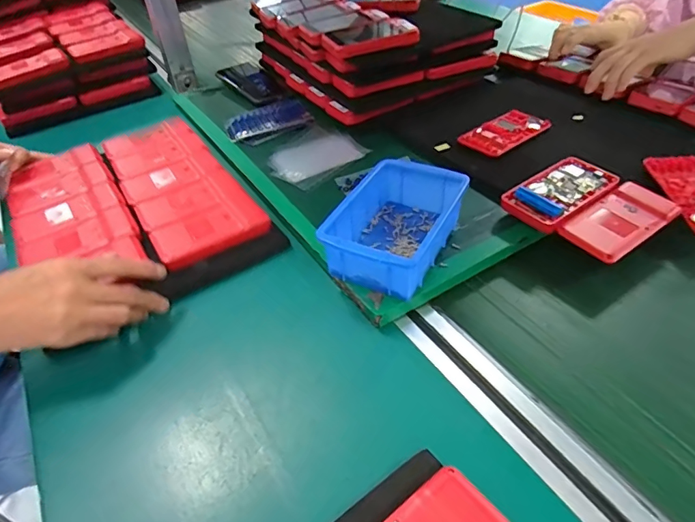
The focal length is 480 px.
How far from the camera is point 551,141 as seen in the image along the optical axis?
61.0cm

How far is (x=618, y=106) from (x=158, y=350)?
0.669m

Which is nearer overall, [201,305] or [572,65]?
[201,305]

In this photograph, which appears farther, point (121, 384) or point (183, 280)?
point (183, 280)

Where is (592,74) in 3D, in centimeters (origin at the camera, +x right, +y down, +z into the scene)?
(35.4, -26.8, 68.8)

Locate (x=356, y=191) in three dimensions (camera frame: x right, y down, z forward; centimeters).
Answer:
(0.9, -6.8, 46.9)

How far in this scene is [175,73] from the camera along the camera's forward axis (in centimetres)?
83.2

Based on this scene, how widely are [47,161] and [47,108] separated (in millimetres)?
207

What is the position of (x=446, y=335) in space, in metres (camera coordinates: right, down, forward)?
(0.088, 0.066, 0.422)

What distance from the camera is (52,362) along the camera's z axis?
1.424ft

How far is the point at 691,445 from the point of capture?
344mm

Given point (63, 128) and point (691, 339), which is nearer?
point (691, 339)

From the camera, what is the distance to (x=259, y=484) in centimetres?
33.5

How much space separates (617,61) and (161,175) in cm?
63.9

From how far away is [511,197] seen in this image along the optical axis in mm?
498

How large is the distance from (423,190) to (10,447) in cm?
55.9

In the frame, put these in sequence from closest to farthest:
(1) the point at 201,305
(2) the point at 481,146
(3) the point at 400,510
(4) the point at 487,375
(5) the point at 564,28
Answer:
(3) the point at 400,510 → (4) the point at 487,375 → (1) the point at 201,305 → (2) the point at 481,146 → (5) the point at 564,28

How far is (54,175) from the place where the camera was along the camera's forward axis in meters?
0.629

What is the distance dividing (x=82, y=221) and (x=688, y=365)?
61.5 cm

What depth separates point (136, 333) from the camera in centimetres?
44.9

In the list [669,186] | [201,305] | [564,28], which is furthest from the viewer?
[564,28]

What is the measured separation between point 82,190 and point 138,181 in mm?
69

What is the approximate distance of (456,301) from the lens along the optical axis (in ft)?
1.485
